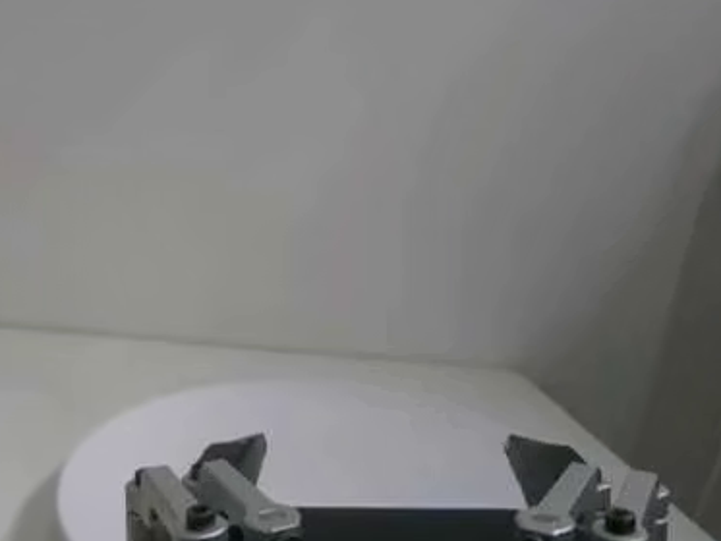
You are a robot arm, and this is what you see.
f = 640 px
the depth at the surface at (677, 313)? Along the camera's viewing axis, the surface at (677, 313) is 80.9 cm out.
Which is closer: the surface at (64, 516), the surface at (441, 161)? Between the surface at (64, 516) and the surface at (441, 161), the one that comes first in depth is the surface at (64, 516).
Give the 3D distance separating the surface at (441, 161) and the surface at (64, 516). distance from the surface at (441, 161) to the surface at (64, 516) is roughly 54.0 cm
how far away is the surface at (234, 45) from the camera in this shot The distance between the lens and the surface at (234, 45) is 66.5 cm.
Depth of the surface at (167, 176) from the viewer? From the lens, the surface at (167, 176) is about 67.8 cm away.
